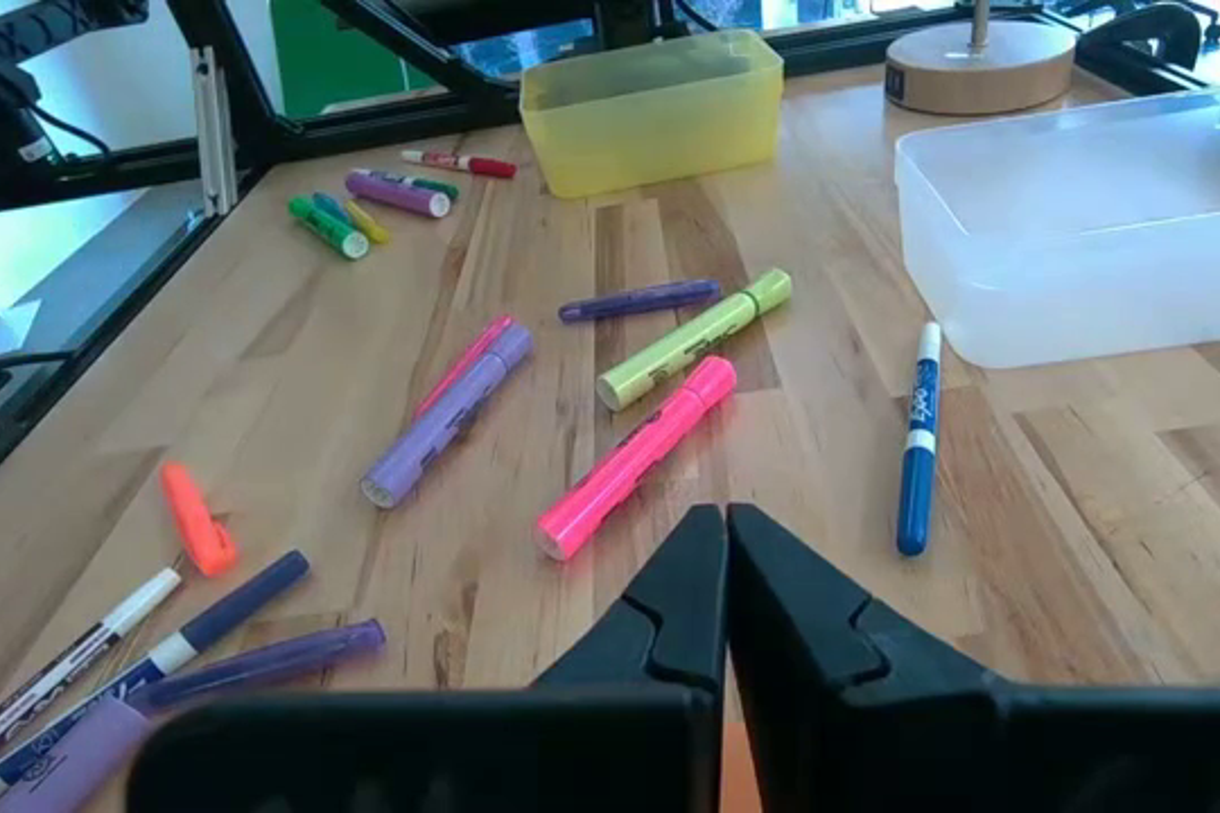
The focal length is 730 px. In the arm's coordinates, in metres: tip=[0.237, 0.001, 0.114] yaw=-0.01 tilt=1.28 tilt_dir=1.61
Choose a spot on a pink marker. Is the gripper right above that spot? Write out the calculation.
Pink marker: at (568, 522)
Where the gripper would land: below the picture
Error right in the picture ≈ -0.065 m
Error up in the picture ≈ 0.112 m
Picture right, in the arm's axes = (cos(yaw), sin(yaw)) = (cos(-0.01), sin(-0.01)) = (1.000, -0.010)
Picture up, in the arm's axes = (-sin(yaw), cos(yaw)) = (0.010, 1.000)
Move = error right * picture right + error up * picture up = -0.065 * (1.000, -0.010) + 0.112 * (0.010, 1.000) = (-0.064, 0.113) m
New position = tip + move = (0.237, 0.001) + (-0.064, 0.113) = (0.173, 0.114) m
Length of the move = sqrt((-0.064)^2 + 0.113^2) = 0.130 m
Lined up (within 0.02 m)? 0.130 >= 0.02, so no
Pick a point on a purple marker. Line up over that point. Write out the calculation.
Purple marker: at (398, 470)
Where the gripper would land: below the picture
Error right in the picture ≈ -0.143 m
Error up in the picture ≈ 0.151 m
Picture right, in the arm's axes = (cos(yaw), sin(yaw)) = (cos(-0.01), sin(-0.01)) = (1.000, -0.010)
Picture up, in the arm's axes = (-sin(yaw), cos(yaw)) = (0.010, 1.000)
Move = error right * picture right + error up * picture up = -0.143 * (1.000, -0.010) + 0.151 * (0.010, 1.000) = (-0.141, 0.152) m
New position = tip + move = (0.237, 0.001) + (-0.141, 0.152) = (0.096, 0.153) m
Length of the move = sqrt((-0.141)^2 + 0.152^2) = 0.207 m
Lined up before the move (within 0.02 m)? 0.207 >= 0.02, so no
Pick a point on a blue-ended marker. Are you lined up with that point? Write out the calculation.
Blue-ended marker: at (913, 506)
Where the gripper would land: below the picture
Error right in the picture ≈ 0.060 m
Error up in the picture ≈ 0.108 m
Picture right, in the arm's axes = (cos(yaw), sin(yaw)) = (cos(-0.01), sin(-0.01)) = (1.000, -0.010)
Picture up, in the arm's axes = (-sin(yaw), cos(yaw)) = (0.010, 1.000)
Move = error right * picture right + error up * picture up = 0.060 * (1.000, -0.010) + 0.108 * (0.010, 1.000) = (0.061, 0.107) m
New position = tip + move = (0.237, 0.001) + (0.061, 0.107) = (0.298, 0.108) m
Length of the move = sqrt(0.061^2 + 0.107^2) = 0.123 m
Lined up (within 0.02 m)? 0.123 >= 0.02, so no
